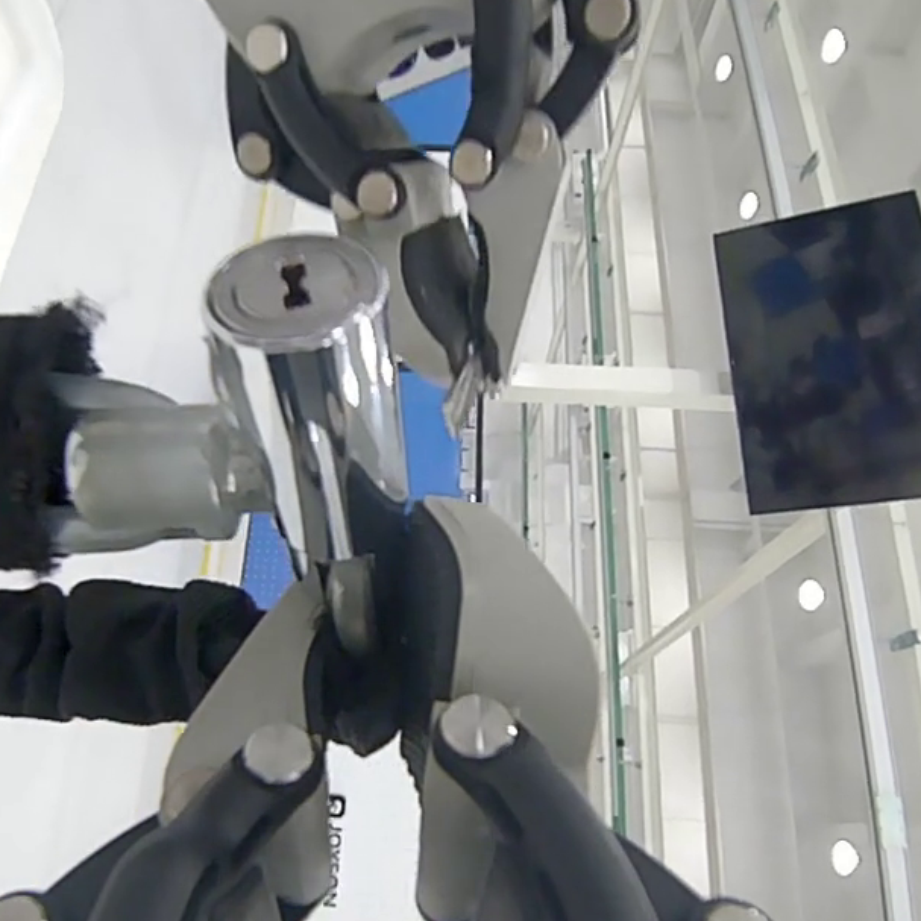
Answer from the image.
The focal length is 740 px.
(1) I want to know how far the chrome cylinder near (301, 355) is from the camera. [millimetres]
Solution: 78 millimetres
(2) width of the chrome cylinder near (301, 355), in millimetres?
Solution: 21 millimetres
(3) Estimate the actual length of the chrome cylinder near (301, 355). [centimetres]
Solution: 4.1 centimetres
